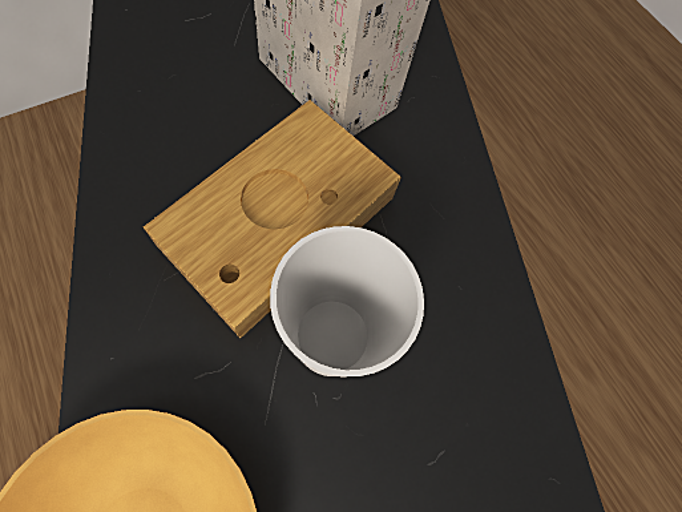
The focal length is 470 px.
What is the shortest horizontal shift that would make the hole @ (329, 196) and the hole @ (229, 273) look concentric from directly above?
89 millimetres.
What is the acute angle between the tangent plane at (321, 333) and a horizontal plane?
0 degrees.
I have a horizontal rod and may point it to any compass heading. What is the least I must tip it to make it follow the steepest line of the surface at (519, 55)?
0 degrees.
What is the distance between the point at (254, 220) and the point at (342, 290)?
80 millimetres.
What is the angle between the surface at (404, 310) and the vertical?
7 degrees.
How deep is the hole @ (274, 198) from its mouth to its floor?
6 millimetres.
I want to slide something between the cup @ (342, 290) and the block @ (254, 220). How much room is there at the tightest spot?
13 millimetres.
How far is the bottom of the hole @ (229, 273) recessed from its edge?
16 millimetres.
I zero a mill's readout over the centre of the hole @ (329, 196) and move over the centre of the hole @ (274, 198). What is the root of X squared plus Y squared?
39 millimetres.
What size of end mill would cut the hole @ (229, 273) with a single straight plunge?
13 millimetres.
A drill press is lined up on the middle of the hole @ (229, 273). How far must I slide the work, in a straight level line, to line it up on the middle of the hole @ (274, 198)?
64 millimetres.
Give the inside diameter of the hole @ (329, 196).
13 millimetres.
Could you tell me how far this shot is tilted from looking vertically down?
21 degrees.
